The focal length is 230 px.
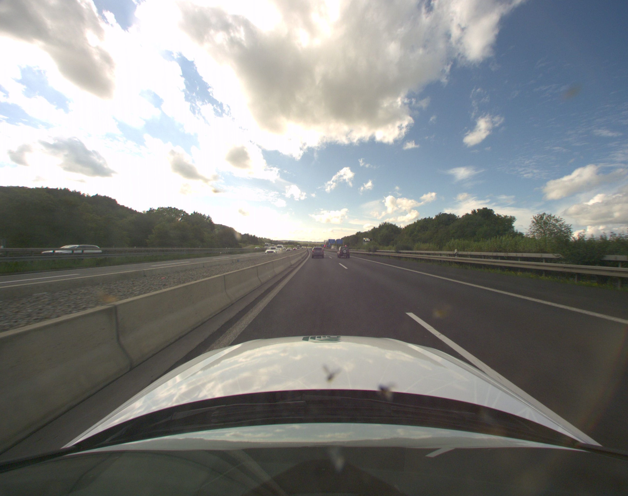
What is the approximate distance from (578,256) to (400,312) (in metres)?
9.02

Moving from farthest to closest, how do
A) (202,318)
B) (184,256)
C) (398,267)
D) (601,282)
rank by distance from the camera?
1. (184,256)
2. (398,267)
3. (601,282)
4. (202,318)

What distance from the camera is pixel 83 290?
4642mm

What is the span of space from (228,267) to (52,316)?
7.62m

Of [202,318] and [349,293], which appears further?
[349,293]

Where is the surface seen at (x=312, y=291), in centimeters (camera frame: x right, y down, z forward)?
(-20, 156, 820)

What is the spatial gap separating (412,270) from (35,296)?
15287 millimetres

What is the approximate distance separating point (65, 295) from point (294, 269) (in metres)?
13.1

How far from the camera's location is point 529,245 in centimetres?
1157

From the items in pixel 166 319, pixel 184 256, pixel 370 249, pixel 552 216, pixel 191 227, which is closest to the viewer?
pixel 166 319

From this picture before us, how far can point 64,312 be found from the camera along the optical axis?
3.29 m

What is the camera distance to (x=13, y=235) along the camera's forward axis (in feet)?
108

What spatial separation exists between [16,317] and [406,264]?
67.0ft

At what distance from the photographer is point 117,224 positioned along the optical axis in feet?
152

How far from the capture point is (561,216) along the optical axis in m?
52.6

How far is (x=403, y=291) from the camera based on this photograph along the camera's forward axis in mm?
7843

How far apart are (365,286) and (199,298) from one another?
5.97 metres

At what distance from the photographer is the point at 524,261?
11993 mm

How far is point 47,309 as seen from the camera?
3.49m

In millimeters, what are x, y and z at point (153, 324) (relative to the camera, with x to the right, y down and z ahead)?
(-2574, 1197, 3674)

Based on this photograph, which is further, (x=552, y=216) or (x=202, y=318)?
(x=552, y=216)

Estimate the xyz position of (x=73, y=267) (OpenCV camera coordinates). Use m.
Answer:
(-19.05, 1.63, 18.29)

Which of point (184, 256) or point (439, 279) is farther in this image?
point (184, 256)
